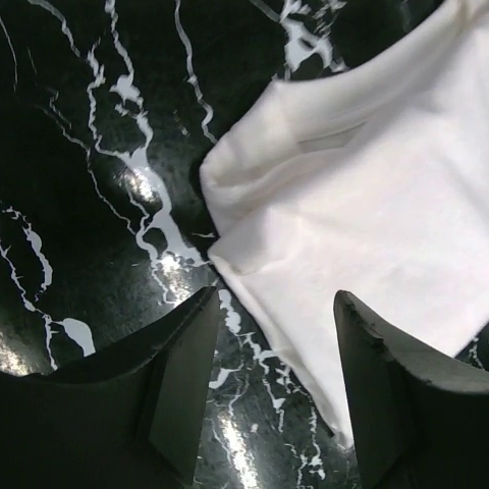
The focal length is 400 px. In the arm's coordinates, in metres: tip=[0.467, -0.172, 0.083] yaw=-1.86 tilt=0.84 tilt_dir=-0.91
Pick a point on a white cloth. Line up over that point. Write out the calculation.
White cloth: pixel (394, 180)
Where the gripper would land: (227, 272)
Gap right in the picture ~ 0.080 m
Gap up in the picture ~ 0.042 m
Picture right, in the arm's axes = (cos(yaw), sin(yaw)) = (cos(-1.86), sin(-1.86)) = (-0.285, -0.958)
Picture up, in the arm's axes = (-sin(yaw), cos(yaw)) = (0.958, -0.285)
Move = gap right * picture right + gap up * picture up = 0.080 * (-0.285, -0.958) + 0.042 * (0.958, -0.285) = (0.017, -0.089) m
New position = tip + move = (0.467, -0.172) + (0.017, -0.089) = (0.484, -0.261) m
Distance to move = sqrt(0.017**2 + (-0.089)**2) = 0.091 m
Lined up already (within 0.02 m)? 0.091 >= 0.02, so no
